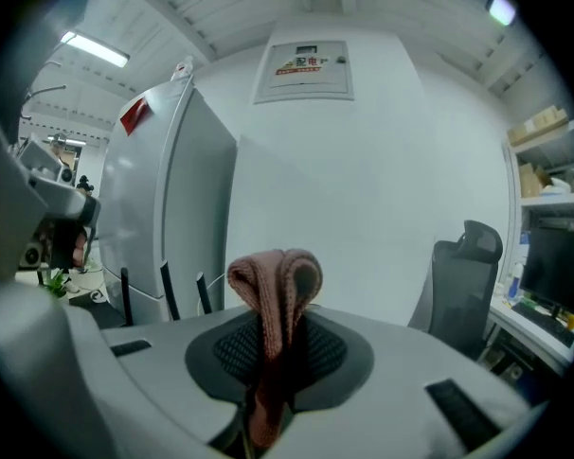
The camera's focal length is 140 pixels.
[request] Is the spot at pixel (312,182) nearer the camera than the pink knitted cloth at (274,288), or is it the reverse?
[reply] pink knitted cloth at (274,288)
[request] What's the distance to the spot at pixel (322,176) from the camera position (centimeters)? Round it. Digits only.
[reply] 52
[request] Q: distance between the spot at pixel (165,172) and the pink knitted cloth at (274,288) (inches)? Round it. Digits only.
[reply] 20
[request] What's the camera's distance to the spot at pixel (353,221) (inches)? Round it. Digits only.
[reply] 20
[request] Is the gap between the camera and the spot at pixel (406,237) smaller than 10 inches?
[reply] nope
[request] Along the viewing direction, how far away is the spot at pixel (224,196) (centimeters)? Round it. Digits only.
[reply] 83
